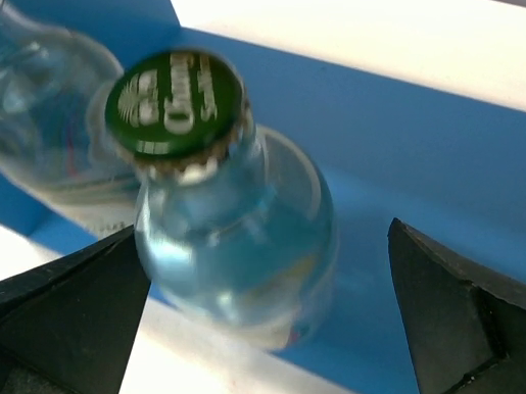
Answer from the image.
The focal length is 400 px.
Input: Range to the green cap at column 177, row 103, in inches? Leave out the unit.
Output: 2.9
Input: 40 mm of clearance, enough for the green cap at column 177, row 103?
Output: Yes.
